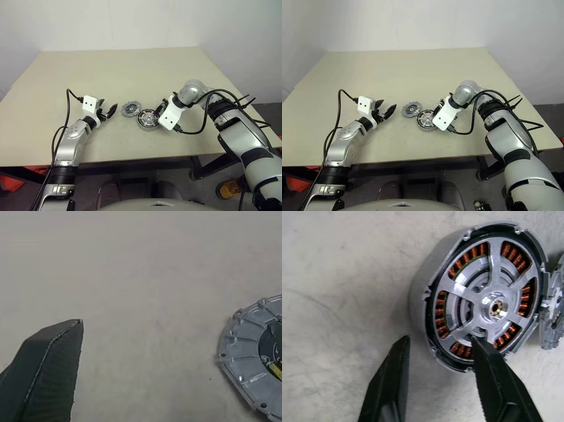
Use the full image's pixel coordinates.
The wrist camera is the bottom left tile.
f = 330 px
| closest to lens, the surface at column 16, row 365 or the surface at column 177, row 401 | The surface at column 16, row 365. |
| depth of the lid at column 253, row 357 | 0.171 metres. |
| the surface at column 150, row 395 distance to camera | 0.162 metres. |
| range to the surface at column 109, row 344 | 0.188 metres. |
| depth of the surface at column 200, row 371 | 0.175 metres. |
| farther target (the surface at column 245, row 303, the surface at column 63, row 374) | The surface at column 245, row 303. |
